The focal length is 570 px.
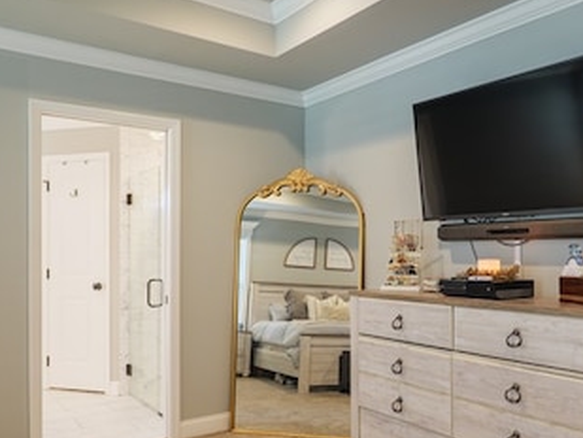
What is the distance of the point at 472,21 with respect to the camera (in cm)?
297

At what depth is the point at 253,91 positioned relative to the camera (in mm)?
4203

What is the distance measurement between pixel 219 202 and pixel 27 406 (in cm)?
170

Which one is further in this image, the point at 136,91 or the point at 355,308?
the point at 136,91

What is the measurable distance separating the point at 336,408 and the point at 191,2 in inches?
101

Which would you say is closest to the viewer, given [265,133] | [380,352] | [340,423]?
[380,352]

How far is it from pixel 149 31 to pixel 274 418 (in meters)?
2.52

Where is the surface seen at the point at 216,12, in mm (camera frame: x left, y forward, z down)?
(404, 3372, -1154)

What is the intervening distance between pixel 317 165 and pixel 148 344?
2082 mm

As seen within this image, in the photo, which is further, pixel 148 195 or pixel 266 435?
pixel 148 195

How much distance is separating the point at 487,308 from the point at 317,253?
1785mm

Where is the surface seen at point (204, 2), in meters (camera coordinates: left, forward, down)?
(0.46, 3.31, -1.18)

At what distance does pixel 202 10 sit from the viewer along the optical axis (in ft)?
10.9

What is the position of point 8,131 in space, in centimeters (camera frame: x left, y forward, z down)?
(156, 344, -48)

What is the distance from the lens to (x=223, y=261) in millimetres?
4068

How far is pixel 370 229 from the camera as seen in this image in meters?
3.78

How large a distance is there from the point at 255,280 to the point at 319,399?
0.94 m

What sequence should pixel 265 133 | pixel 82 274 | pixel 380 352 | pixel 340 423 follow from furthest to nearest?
1. pixel 82 274
2. pixel 265 133
3. pixel 340 423
4. pixel 380 352

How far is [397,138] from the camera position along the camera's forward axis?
3561mm

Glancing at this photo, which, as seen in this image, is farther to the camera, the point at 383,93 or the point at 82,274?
the point at 82,274

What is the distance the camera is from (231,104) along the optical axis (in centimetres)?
415

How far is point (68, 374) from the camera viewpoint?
534 centimetres

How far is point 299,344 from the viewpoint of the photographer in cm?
378
